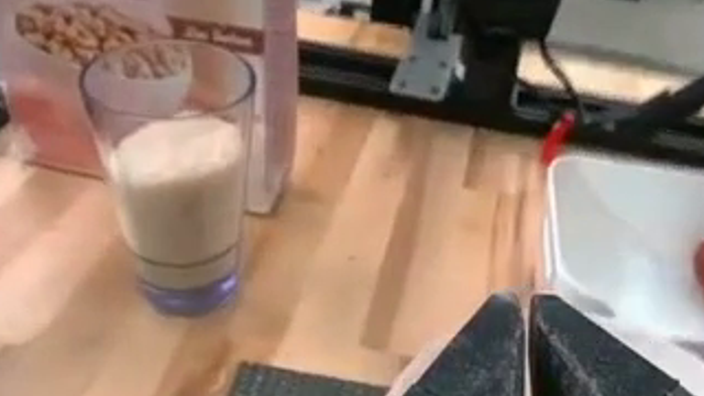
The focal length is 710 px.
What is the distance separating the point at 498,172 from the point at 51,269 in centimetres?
33.2

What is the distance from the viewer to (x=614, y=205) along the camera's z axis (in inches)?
18.87

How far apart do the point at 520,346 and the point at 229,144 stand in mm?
317

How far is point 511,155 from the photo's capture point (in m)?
0.607

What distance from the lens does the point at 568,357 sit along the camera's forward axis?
0.259 ft

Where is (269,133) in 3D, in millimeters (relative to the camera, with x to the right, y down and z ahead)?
(-53, -43, 488)

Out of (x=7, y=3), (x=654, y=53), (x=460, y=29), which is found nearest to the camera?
(x=7, y=3)

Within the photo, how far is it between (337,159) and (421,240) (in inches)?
4.52

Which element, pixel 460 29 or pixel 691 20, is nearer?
pixel 460 29

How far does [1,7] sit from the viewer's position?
495 millimetres

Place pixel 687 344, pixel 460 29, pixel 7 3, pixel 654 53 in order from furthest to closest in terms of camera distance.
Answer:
pixel 654 53, pixel 460 29, pixel 7 3, pixel 687 344

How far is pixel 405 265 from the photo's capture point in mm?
491

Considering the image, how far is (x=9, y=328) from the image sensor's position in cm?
43.4

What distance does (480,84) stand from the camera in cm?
62.9

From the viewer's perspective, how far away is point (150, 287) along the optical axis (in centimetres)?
43.5

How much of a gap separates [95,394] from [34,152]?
21.8 centimetres

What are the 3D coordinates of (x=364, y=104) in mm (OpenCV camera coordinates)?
(13, -85, 656)

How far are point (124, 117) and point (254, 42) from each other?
0.364ft

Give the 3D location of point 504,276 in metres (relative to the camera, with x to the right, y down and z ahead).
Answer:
(0.107, 0.054, 0.487)

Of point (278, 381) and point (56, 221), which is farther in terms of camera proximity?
point (56, 221)

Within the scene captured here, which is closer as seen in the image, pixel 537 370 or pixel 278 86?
pixel 537 370

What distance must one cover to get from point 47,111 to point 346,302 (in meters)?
0.248

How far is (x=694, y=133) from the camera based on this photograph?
0.635 metres
